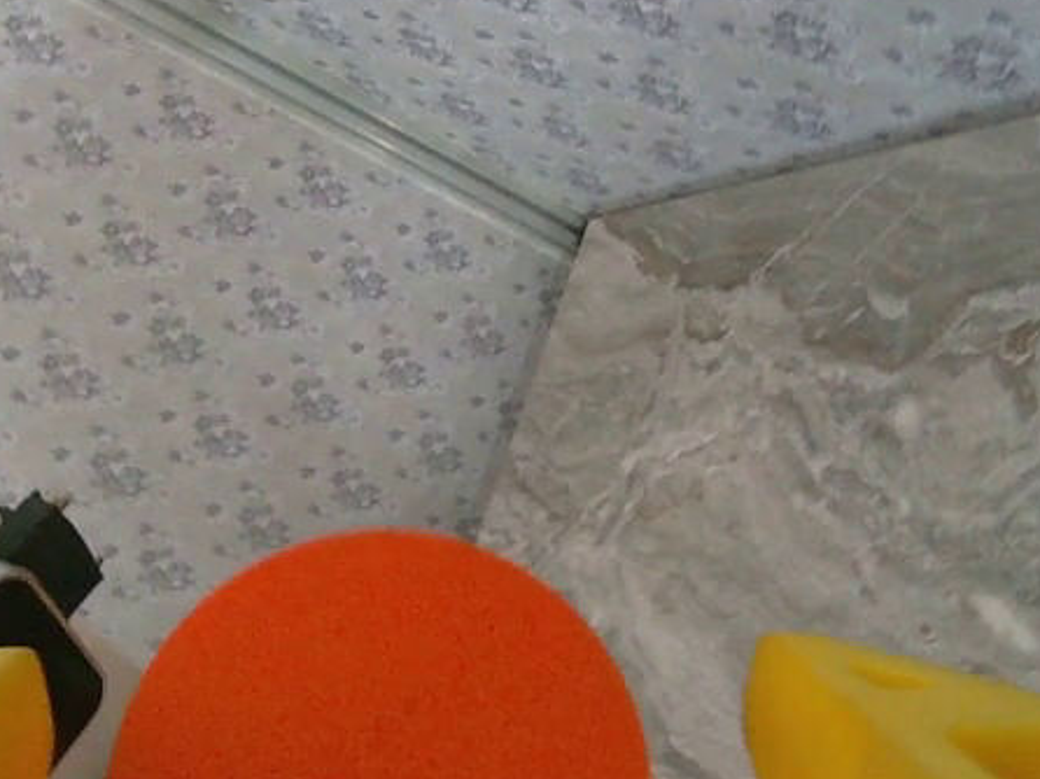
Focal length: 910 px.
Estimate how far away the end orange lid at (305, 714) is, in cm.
9.0
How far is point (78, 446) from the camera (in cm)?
71.8
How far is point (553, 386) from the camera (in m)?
0.761
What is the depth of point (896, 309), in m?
0.488
